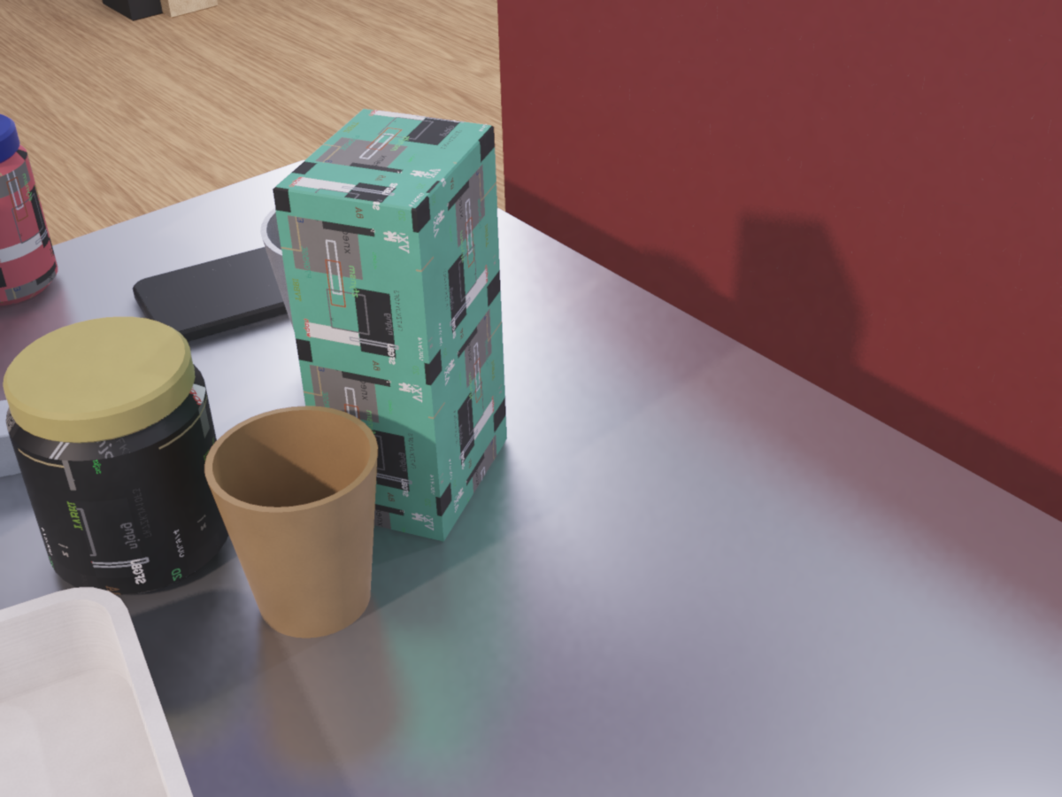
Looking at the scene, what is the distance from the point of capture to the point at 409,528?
608 millimetres

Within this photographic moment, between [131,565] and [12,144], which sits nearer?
[131,565]

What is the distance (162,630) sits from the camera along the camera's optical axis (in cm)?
56.4

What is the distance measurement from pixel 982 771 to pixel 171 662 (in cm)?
32.8

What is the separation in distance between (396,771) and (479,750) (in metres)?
0.033

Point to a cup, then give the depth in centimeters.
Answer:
(306, 543), 51.7 centimeters

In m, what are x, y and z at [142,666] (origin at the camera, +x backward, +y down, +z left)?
(-0.487, 0.100, 0.145)

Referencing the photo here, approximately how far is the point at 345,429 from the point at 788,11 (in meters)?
0.412

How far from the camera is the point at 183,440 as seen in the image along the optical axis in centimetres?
55.0

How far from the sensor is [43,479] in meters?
0.542

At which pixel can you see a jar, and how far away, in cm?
(116, 452), 53.2 cm

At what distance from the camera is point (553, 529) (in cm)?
61.1

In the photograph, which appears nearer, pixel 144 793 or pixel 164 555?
pixel 144 793

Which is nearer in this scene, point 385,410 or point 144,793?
point 144,793

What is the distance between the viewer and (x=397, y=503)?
0.601 m

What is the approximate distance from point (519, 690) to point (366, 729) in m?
0.063

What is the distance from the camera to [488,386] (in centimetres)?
62.4

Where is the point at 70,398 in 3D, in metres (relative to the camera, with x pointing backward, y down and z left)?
(-0.531, 0.000, 0.188)

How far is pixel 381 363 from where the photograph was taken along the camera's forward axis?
0.556m
